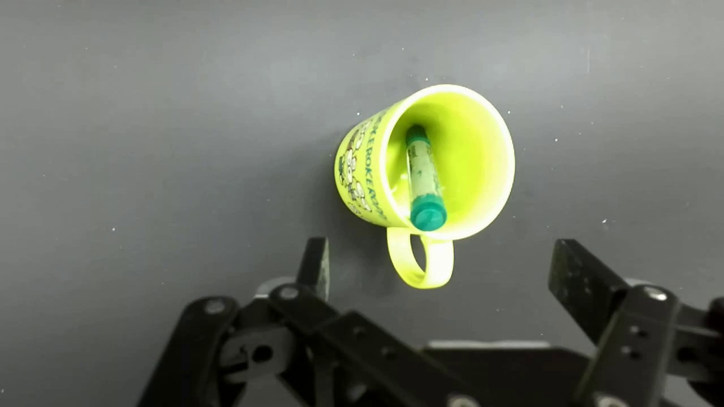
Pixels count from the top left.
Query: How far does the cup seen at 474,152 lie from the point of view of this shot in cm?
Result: 26.9
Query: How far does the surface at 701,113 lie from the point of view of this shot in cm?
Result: 44.1
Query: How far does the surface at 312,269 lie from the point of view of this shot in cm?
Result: 13.1
